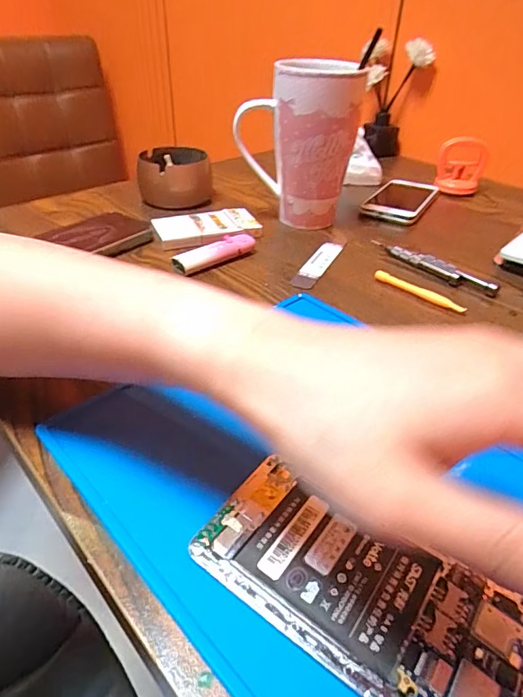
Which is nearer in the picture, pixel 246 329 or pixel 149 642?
pixel 246 329

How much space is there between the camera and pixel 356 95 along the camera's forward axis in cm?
41.5

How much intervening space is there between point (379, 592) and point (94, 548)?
127 millimetres

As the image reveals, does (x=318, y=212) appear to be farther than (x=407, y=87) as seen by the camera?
No

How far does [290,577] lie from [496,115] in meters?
1.008

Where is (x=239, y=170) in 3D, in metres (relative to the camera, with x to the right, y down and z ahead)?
(-0.032, -0.256, 0.659)

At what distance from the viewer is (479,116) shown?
0.903 m

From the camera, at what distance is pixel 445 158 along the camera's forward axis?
1.965 feet

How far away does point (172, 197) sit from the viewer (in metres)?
0.569

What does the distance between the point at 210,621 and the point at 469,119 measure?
1.017 metres

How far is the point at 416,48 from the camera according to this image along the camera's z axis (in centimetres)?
65.2

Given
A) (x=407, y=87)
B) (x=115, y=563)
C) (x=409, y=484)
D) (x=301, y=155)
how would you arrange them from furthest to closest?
1. (x=407, y=87)
2. (x=301, y=155)
3. (x=115, y=563)
4. (x=409, y=484)

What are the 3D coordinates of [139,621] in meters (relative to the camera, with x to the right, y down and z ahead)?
(-0.049, 0.111, 0.185)

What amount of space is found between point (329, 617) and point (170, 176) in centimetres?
48.8

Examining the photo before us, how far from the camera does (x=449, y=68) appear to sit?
2.641ft

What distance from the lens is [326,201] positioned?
1.590 feet

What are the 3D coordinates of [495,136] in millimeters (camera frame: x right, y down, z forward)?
(481, -435, 941)

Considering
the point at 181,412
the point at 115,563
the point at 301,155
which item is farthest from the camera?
the point at 301,155

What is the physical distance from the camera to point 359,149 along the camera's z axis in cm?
62.7

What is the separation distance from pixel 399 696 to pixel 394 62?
0.813 metres

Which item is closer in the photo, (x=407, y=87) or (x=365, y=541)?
(x=365, y=541)

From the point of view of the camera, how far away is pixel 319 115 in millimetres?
420

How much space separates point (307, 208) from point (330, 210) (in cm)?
2.8
